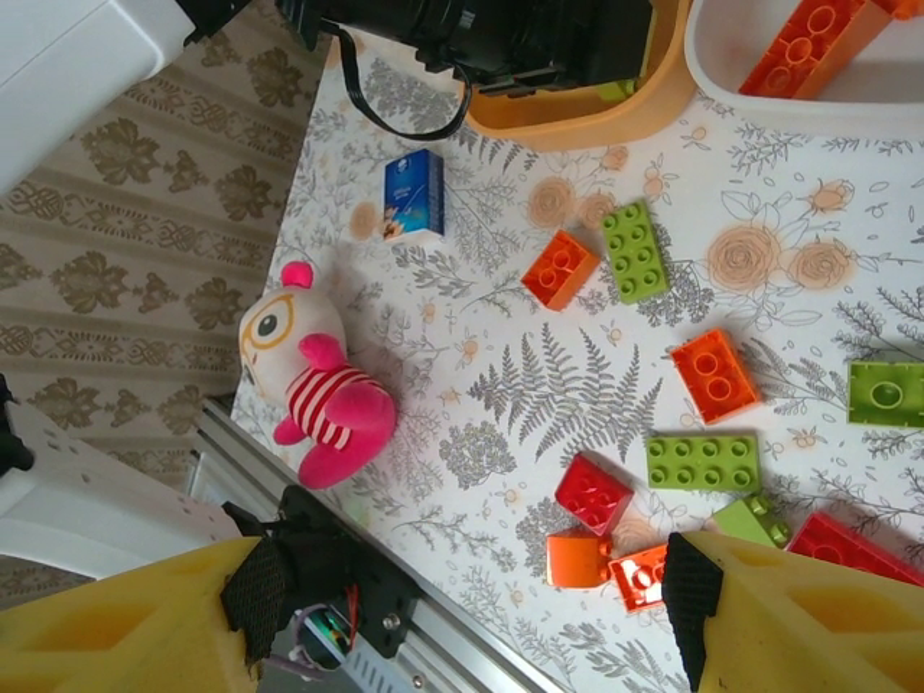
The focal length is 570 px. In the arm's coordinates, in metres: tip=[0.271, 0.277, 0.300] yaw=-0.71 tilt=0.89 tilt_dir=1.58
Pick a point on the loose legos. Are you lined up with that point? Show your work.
Loose legos: at (703, 462)
Where the gripper would land if lowered vertically: (791, 479)
Error right in the picture: about -0.044 m
Error up in the picture: about 0.010 m
Picture right, in the arm's axes = (cos(yaw), sin(yaw)) = (cos(-0.71), sin(-0.71)) = (0.758, -0.652)
Picture up, in the arm's axes = (-sin(yaw), cos(yaw)) = (0.652, 0.758)
Move = error right * picture right + error up * picture up = -0.044 * (0.758, -0.652) + 0.010 * (0.652, 0.758) = (-0.027, 0.036) m
Goal = tip + move = (0.271, 0.277) + (-0.027, 0.036) = (0.244, 0.313) m
Distance to move = sqrt((-0.027)^2 + 0.036^2) = 0.045 m
Lined up (within 0.02 m)? 0.045 >= 0.02, so no
